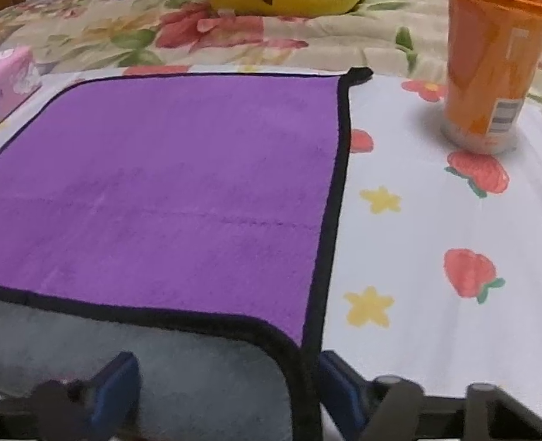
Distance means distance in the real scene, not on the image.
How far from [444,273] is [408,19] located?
1.546 ft

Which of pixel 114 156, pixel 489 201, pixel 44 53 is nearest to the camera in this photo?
pixel 489 201

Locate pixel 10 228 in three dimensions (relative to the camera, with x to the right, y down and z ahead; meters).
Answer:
(-0.171, 0.002, 0.251)

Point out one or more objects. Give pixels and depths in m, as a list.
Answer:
- orange lidded cup (490,56): 0.240 m

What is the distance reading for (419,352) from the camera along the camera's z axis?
0.597 feet

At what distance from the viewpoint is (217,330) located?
0.168 metres

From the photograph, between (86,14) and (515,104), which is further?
(86,14)

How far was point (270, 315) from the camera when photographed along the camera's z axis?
0.647ft

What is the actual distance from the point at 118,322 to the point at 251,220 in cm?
9.5

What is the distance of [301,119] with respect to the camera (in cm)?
32.1

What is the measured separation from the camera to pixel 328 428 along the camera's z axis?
15.5 cm

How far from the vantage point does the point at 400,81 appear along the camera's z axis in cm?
37.7

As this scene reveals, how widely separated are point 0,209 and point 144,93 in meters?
0.170

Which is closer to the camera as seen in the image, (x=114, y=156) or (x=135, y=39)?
(x=114, y=156)

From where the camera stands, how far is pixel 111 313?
0.190 meters

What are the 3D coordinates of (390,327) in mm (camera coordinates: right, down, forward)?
(57, 49, 193)

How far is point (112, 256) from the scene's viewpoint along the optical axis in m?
0.229
